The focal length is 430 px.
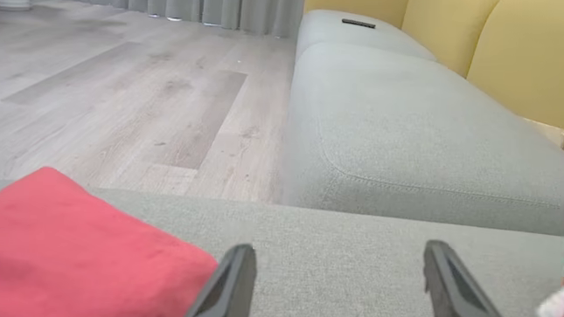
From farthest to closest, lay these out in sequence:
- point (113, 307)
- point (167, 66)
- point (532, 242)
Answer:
1. point (167, 66)
2. point (532, 242)
3. point (113, 307)

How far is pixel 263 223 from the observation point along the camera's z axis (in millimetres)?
385

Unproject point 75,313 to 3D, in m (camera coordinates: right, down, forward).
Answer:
(-0.076, 0.058, 0.161)

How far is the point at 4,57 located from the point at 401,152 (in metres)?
1.962

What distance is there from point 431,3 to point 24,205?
2250mm

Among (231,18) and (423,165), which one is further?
(231,18)

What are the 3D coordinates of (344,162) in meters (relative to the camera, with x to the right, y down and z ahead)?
(0.094, 0.007, 0.638)

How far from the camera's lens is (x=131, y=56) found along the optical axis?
7.710ft

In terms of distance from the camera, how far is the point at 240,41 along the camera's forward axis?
10.523ft

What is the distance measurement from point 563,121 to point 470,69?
2.124ft

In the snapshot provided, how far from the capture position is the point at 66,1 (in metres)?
3.501

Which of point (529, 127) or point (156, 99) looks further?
point (156, 99)

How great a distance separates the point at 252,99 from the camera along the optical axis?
77.81 inches

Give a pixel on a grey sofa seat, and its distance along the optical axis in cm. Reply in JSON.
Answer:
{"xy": [407, 129], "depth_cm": 73.0}

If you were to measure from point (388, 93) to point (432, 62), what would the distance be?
2.186ft

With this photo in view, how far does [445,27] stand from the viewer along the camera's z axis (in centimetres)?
184.4

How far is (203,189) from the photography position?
1.180 metres

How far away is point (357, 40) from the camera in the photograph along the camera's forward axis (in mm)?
1573
